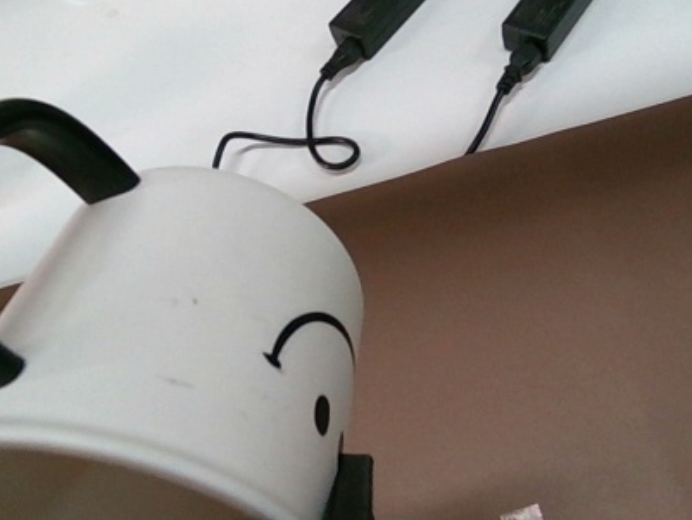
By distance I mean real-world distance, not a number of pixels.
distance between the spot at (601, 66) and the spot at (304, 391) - 51 centimetres
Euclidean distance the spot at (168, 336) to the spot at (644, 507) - 36 centimetres
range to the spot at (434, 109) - 58 centimetres
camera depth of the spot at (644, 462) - 40 centimetres
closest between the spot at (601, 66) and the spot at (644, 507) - the spot at (644, 507)
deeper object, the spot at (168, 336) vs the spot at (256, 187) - the spot at (256, 187)
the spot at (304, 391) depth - 14 centimetres
